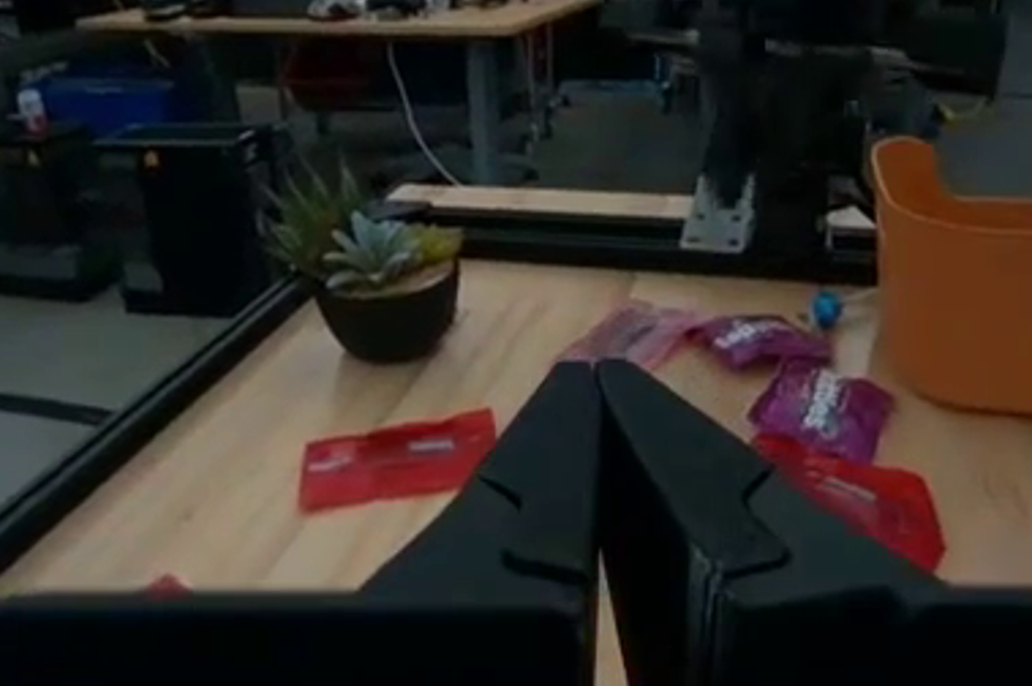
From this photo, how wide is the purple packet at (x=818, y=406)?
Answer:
6.6 cm.
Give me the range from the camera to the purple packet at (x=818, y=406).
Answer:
50.1 cm.
